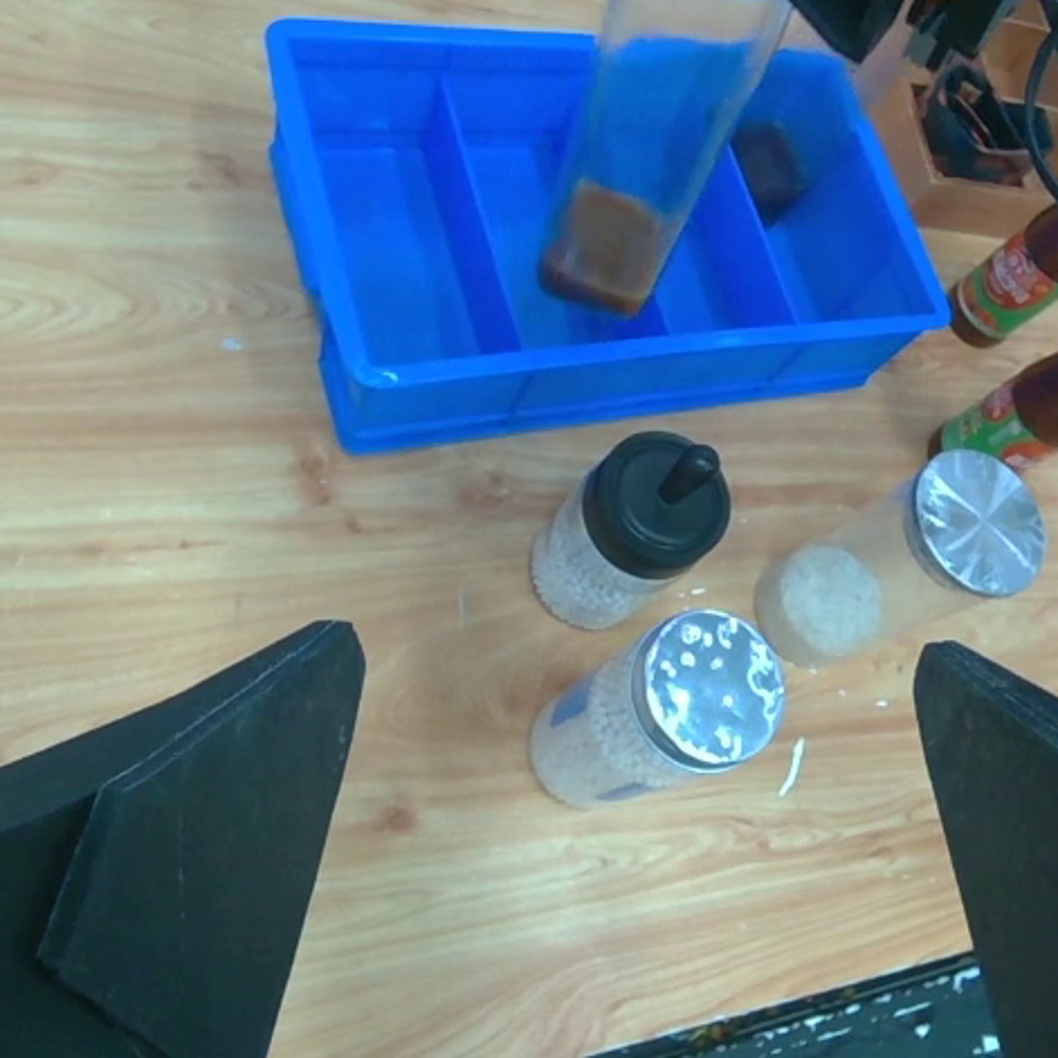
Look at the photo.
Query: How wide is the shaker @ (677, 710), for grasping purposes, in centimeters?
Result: It's about 5.0 centimeters across.
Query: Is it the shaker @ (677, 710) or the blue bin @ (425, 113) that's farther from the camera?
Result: I'd go with the blue bin.
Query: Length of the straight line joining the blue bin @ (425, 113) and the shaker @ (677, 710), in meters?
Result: It comes to 0.375 meters.
